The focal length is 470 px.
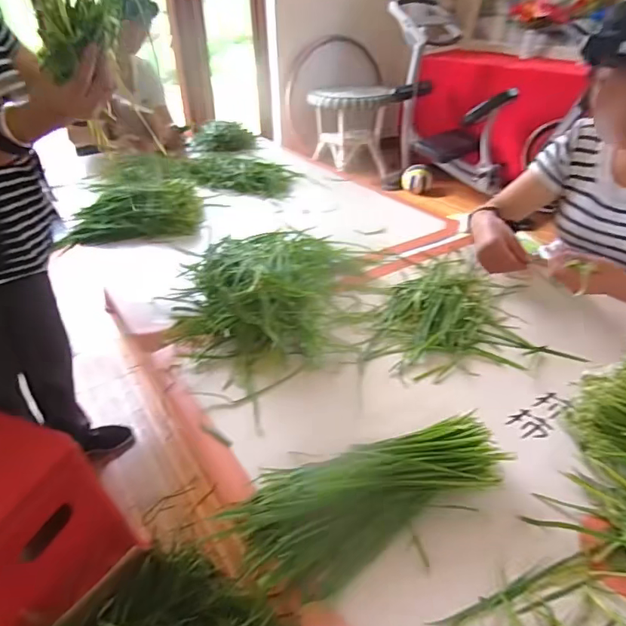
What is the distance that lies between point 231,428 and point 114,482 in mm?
983

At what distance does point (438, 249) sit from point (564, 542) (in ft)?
2.231

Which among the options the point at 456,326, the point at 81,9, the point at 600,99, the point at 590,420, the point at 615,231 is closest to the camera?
the point at 81,9

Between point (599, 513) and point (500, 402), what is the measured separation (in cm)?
18.0

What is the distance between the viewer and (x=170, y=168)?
152.2 cm

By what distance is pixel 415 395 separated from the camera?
2.166ft

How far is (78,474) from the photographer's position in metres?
0.942

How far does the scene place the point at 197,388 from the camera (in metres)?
0.676

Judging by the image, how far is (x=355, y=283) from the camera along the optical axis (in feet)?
2.994

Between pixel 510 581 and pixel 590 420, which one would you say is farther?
pixel 590 420

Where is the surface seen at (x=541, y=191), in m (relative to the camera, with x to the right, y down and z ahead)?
(0.512, -0.270, 1.066)

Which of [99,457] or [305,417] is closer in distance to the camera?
[305,417]

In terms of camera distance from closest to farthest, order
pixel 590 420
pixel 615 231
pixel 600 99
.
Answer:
pixel 590 420 < pixel 600 99 < pixel 615 231

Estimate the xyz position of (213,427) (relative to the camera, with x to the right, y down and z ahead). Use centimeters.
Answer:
(-13.1, 15.0, 60.6)

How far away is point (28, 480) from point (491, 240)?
98.2 centimetres

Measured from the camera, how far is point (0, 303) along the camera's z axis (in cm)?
109.0

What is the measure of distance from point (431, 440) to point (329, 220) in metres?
0.787

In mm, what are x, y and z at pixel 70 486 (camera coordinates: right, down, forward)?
(-488, 350, 923)

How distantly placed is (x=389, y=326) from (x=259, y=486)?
13.97 inches

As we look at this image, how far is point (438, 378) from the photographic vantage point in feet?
2.243

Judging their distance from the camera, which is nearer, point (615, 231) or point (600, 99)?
point (600, 99)

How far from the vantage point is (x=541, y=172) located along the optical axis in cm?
105.7

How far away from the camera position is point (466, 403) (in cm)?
65.1
